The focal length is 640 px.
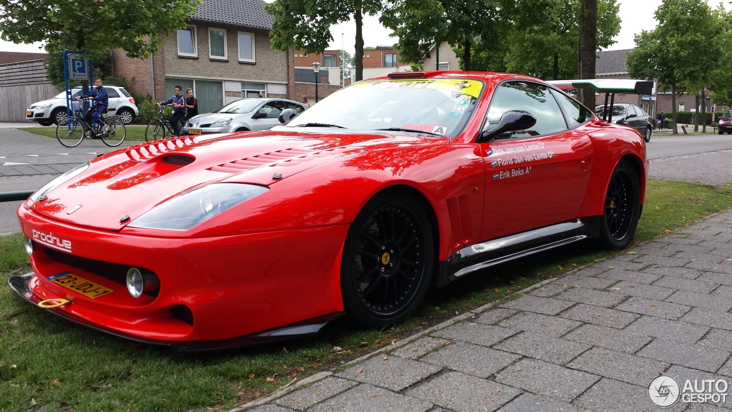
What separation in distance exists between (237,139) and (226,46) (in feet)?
109

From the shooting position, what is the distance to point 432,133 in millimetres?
3775

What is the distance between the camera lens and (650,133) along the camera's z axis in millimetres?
27031

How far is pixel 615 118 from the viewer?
26.0 metres

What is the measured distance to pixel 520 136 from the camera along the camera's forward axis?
414 cm

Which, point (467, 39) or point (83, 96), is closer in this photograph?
point (83, 96)

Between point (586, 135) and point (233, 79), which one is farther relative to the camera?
point (233, 79)

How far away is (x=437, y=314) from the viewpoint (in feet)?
11.4

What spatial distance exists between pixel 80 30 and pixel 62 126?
10.8ft

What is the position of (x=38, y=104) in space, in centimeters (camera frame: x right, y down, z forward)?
(-1259, -390, 2461)

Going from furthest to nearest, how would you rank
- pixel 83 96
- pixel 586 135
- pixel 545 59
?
pixel 545 59 > pixel 83 96 > pixel 586 135

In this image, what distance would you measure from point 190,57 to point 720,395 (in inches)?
1337

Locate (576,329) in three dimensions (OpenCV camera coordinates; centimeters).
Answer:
(103, 60, 312)

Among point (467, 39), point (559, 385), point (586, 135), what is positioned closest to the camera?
point (559, 385)

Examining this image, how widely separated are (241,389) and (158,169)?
4.29ft

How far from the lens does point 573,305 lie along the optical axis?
3.53 metres

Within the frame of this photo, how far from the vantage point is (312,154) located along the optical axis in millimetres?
3100

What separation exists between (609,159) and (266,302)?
317cm

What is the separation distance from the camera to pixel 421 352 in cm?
279

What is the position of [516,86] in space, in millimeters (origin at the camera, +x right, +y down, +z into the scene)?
(1034, -825, 4414)

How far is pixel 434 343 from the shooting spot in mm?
2898

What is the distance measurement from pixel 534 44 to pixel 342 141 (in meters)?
30.0

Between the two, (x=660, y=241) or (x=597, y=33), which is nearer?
(x=660, y=241)
